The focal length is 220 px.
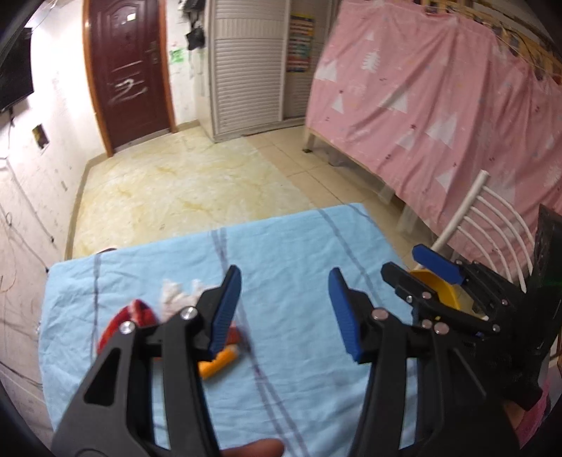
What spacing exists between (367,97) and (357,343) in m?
1.534

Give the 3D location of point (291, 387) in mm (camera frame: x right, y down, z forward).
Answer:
(6, 166, 171)

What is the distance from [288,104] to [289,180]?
110.0 cm

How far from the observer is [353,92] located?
1.273 metres

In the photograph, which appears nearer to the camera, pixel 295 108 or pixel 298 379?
pixel 298 379

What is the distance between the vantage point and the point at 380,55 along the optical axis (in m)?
1.003

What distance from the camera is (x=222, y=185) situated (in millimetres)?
1539

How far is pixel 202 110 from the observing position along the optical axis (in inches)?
74.36

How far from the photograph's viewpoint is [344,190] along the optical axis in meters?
1.598

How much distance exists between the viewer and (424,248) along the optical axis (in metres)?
0.174

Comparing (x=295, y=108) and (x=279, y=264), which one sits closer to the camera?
(x=279, y=264)

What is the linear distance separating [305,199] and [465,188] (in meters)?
1.065

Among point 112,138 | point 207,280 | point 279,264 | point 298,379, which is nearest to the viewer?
point 298,379

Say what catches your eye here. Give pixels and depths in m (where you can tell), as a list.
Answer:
- red wrapper (135,316): 0.161 m
- orange box (219,362)
- white crumpled tissue (175,293): 0.202 m
- blue-clothed bench (298,252): 0.286 m

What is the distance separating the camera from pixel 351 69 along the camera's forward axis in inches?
47.15

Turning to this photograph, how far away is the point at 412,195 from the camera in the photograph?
45.58 inches

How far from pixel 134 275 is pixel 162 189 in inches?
57.96

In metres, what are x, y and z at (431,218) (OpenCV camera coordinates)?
(0.883, -0.022, 1.089)
